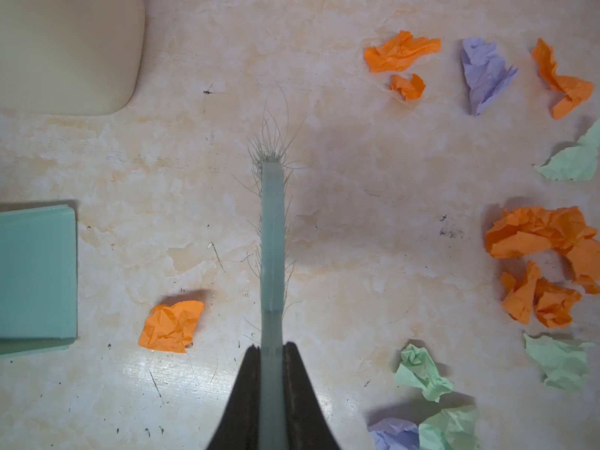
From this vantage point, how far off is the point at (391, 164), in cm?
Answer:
30.8 cm
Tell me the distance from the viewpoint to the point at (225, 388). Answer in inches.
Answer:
10.2 in
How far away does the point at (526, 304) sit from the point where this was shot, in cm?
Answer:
27.7 cm
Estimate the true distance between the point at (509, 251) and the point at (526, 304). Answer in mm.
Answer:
49 mm
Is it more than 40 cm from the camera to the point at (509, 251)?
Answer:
no
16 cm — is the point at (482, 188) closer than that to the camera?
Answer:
no
